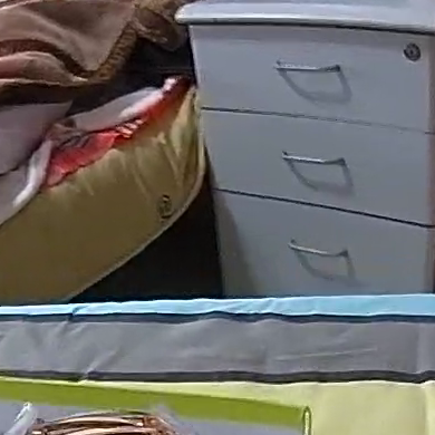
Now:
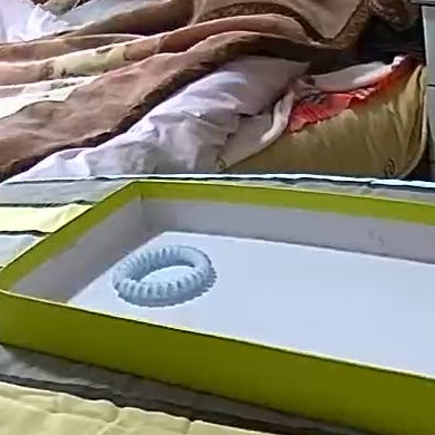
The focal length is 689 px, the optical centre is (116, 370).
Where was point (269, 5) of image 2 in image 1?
[27, 41]
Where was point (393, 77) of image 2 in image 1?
[163, 105]
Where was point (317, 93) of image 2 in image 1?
[78, 135]
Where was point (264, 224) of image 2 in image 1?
out of view
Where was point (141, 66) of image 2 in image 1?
out of view
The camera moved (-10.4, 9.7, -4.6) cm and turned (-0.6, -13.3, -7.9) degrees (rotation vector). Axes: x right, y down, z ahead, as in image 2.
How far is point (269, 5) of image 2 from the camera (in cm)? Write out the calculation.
In image 1: (27, 41)
Lens distortion: too large to triangulate
Depth ≈ 111.4 cm
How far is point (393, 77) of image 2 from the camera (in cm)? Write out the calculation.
In image 1: (163, 105)
Lens distortion: too large to triangulate
Depth ≈ 104.7 cm
